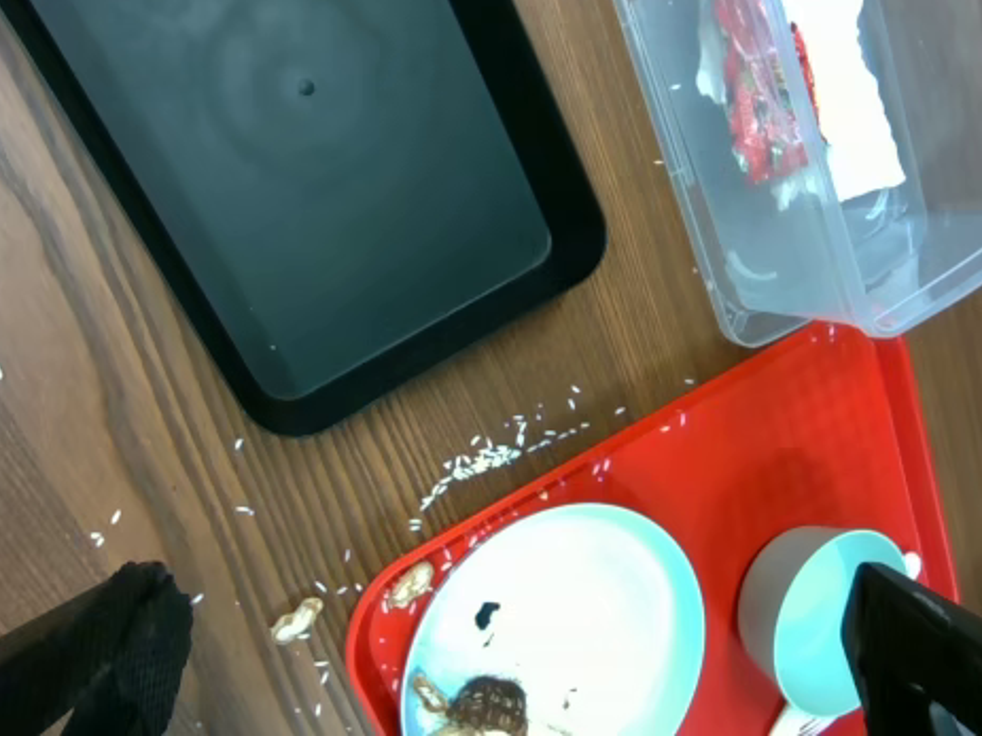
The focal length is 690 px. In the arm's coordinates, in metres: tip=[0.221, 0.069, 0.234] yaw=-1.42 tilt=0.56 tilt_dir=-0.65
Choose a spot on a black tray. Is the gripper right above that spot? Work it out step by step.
Black tray: at (380, 291)
Going straight down, the gripper lands at: (294, 389)
Offset right in the image ≈ 0.041 m
Offset up in the image ≈ 0.046 m
Image right, in the arm's axes = (cos(yaw), sin(yaw)) = (cos(-1.42), sin(-1.42)) = (0.150, -0.989)
Image up, in the arm's axes = (-sin(yaw), cos(yaw)) = (0.989, 0.150)
Move = offset right × image right + offset up × image up = 0.041 × (0.150, -0.989) + 0.046 × (0.989, 0.150) = (0.052, -0.034) m
Goal = tip + move = (0.221, 0.069) + (0.052, -0.034) = (0.273, 0.035) m
Distance to move = √(0.052² + (-0.034)²) = 0.062 m
Lined up (within 0.02 m)? 0.062 ≥ 0.02, so no
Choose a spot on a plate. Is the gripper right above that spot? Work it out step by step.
Plate: at (565, 616)
Going straight down, the gripper lands at: (294, 389)
Offset right in the image ≈ 0.143 m
Offset up in the image ≈ -0.133 m
Image right, in the arm's axes = (cos(yaw), sin(yaw)) = (cos(-1.42), sin(-1.42)) = (0.150, -0.989)
Image up, in the arm's axes = (-sin(yaw), cos(yaw)) = (0.989, 0.150)
Move = offset right × image right + offset up × image up = 0.143 × (0.150, -0.989) + (-0.133) × (0.989, 0.150) = (-0.110, -0.161) m
Goal = tip + move = (0.221, 0.069) + (-0.110, -0.161) = (0.111, -0.092) m
Distance to move = √((-0.110)² + (-0.161)²) = 0.195 m
Lined up (within 0.02 m)? 0.195 ≥ 0.02, so no
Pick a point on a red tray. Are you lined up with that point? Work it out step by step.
Red tray: at (781, 450)
Going straight down, the gripper lands at: (294, 389)
Offset right in the image ≈ 0.303 m
Offset up in the image ≈ -0.053 m
Image right, in the arm's axes = (cos(yaw), sin(yaw)) = (cos(-1.42), sin(-1.42)) = (0.150, -0.989)
Image up, in the arm's axes = (-sin(yaw), cos(yaw)) = (0.989, 0.150)
Move = offset right × image right + offset up × image up = 0.303 × (0.150, -0.989) + (-0.053) × (0.989, 0.150) = (-0.007, -0.308) m
Goal = tip + move = (0.221, 0.069) + (-0.007, -0.308) = (0.214, -0.239) m
Distance to move = √((-0.007)² + (-0.308)²) = 0.308 m
Lined up (within 0.02 m)? 0.308 ≥ 0.02, so no
